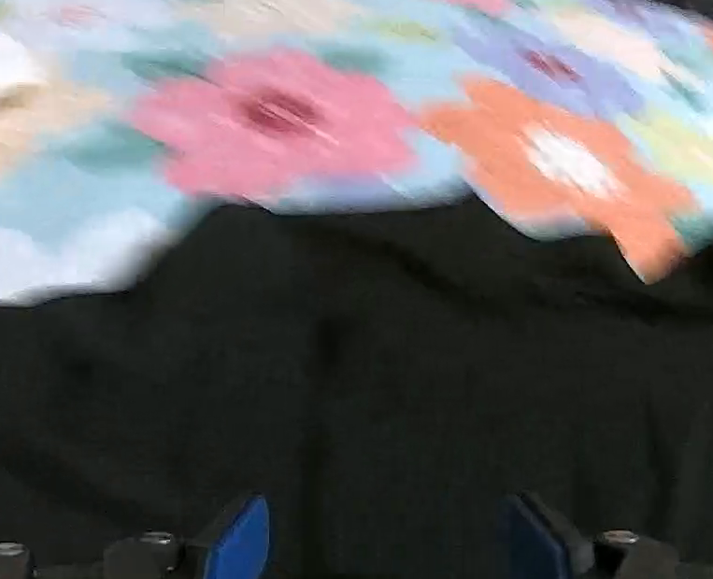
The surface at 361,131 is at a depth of 15 in.
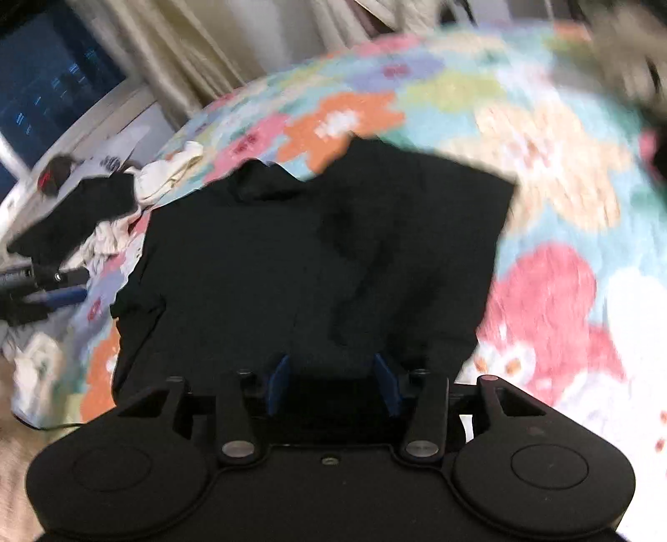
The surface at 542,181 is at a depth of 7 in.
